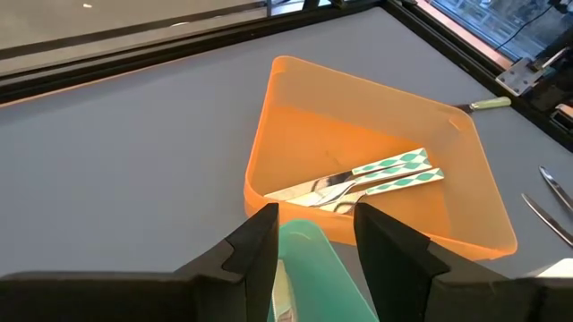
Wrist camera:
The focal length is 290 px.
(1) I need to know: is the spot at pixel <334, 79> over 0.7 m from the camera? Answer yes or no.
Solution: no
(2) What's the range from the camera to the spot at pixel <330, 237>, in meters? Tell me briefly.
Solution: The spot at pixel <330, 237> sits about 0.276 m away.
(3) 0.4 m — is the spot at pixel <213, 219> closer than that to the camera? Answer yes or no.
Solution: yes
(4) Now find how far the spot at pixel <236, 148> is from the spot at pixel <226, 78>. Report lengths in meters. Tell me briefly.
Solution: Roughly 0.116 m in a straight line.
